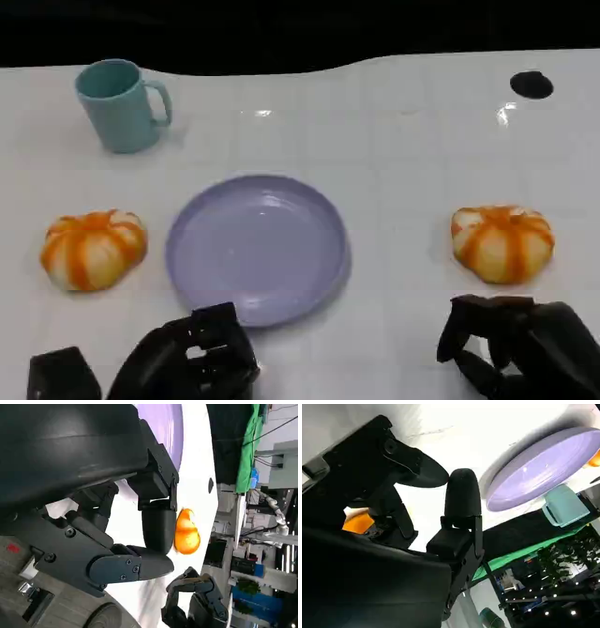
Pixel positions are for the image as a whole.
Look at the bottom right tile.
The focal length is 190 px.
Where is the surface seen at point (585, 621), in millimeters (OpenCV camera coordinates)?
(2852, 2254, 4017)

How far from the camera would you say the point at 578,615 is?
13.506ft

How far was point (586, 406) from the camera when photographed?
22.0cm

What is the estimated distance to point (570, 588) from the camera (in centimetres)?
423.0

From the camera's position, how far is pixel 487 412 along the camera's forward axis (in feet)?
0.589

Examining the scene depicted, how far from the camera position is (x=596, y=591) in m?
4.016

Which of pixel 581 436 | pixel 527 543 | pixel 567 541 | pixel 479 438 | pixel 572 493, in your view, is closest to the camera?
pixel 479 438

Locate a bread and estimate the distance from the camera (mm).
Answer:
[357, 522], 227 mm

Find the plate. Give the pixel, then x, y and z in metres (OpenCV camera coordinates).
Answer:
[549,466], at (0.168, -0.086, 0.327)

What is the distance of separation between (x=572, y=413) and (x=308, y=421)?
261 mm

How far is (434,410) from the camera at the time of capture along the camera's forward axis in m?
0.160

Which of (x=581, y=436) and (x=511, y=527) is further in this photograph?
(x=511, y=527)

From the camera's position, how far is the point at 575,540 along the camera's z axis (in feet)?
12.708

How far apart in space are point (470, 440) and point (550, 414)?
0.096m

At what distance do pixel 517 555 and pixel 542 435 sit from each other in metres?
0.839

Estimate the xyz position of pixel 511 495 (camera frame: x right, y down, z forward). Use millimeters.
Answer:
(118, -38, 373)

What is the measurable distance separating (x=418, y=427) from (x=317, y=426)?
2.88 inches

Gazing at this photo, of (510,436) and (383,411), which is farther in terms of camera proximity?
(510,436)

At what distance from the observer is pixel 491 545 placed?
2.947 feet
